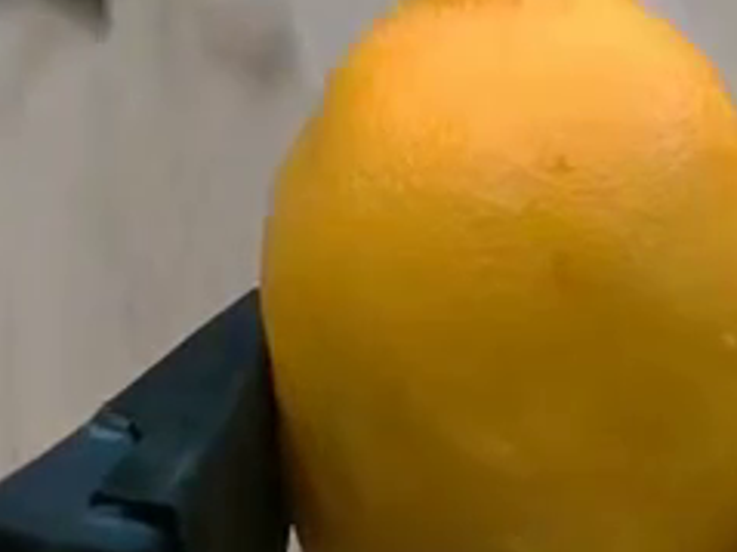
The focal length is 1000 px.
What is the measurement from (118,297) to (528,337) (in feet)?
1.069

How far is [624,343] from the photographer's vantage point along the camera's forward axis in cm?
7.5

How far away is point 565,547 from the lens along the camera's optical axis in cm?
7.8

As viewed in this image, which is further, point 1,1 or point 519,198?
point 1,1

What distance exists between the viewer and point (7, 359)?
38.9 cm

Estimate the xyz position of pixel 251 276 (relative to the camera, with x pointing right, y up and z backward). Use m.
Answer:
(-0.041, 0.001, -0.362)

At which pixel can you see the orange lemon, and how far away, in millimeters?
(531, 319), 75 millimeters

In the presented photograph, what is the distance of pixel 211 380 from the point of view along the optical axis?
0.086 metres

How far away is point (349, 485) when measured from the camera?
0.276 feet

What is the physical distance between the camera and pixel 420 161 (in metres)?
0.077

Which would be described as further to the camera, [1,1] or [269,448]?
[1,1]

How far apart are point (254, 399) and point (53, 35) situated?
1.562 ft

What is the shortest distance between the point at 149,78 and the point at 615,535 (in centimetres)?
41.4

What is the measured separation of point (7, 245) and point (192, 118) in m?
0.093

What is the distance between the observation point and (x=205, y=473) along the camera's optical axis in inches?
2.89

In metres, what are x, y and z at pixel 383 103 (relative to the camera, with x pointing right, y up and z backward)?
(0.001, 0.014, -0.081)

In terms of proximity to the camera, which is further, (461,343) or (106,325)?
(106,325)

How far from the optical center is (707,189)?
7.6 centimetres
